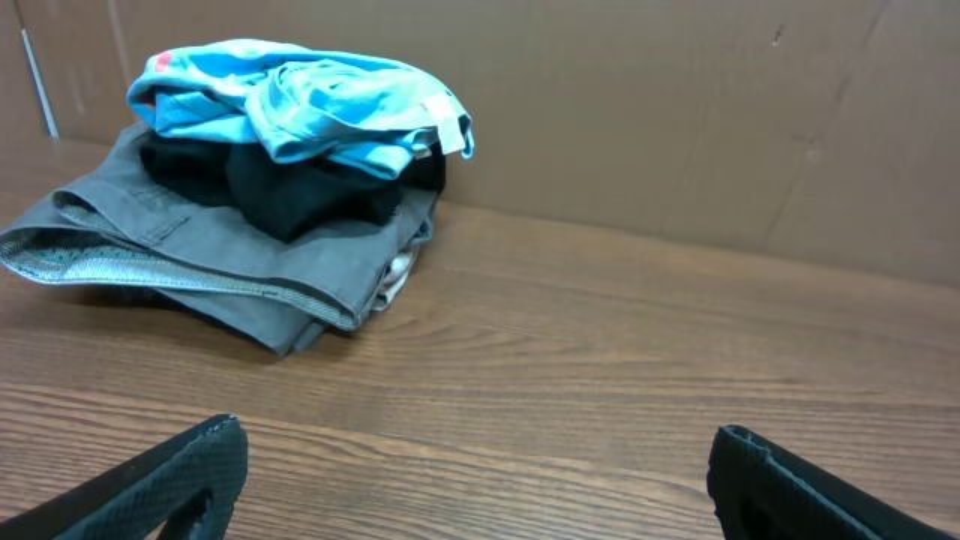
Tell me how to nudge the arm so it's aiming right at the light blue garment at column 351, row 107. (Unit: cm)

left 9.0 cm / up 2.6 cm

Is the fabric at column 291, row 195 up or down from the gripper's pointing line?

down

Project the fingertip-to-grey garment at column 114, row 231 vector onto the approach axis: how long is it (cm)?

about 21.3 cm

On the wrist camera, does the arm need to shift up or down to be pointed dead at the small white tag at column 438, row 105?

up

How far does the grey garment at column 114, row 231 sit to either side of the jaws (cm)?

left 23.2 cm

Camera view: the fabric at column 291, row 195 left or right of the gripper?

left

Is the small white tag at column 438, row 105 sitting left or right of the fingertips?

left

